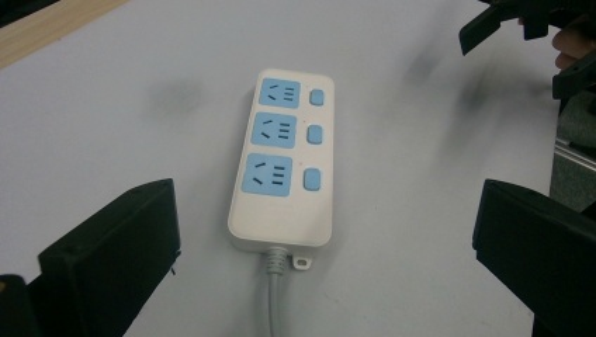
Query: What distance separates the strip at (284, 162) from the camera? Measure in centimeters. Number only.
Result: 22.8
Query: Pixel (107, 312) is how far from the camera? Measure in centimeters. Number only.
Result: 6.0
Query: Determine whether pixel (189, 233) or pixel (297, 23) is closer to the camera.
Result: pixel (189, 233)
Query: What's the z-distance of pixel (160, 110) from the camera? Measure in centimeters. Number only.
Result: 28.3
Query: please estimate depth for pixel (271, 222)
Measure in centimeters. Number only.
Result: 20.3
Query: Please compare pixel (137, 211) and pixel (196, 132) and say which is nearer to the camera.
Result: pixel (137, 211)
